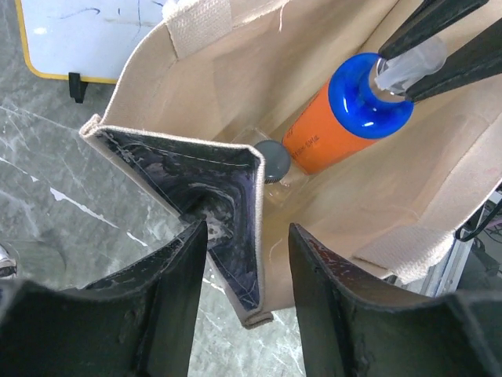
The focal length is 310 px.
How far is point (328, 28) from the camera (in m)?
0.289
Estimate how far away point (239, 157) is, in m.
0.142
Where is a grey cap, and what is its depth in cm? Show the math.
Position in the image: (278, 159)
Edge pixels: (269, 139), (280, 179)
Size in pixels = √((280 - 269)² + (179 - 139)²) = 41 px
Physical size ≈ 3.4 cm
Depth = focal length × physical size / size in pixels = 310 × 3.4 / 41 = 25.7 cm
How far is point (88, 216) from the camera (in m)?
0.390
